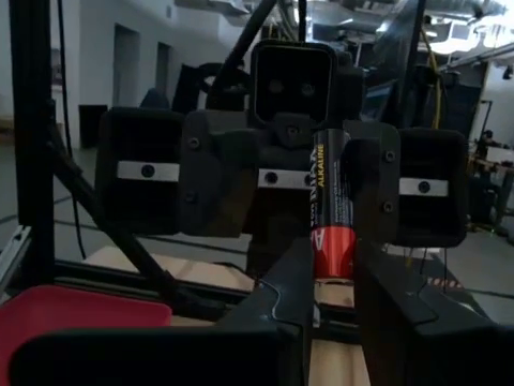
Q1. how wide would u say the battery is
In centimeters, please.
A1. 1.2

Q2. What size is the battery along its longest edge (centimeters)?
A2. 4.8

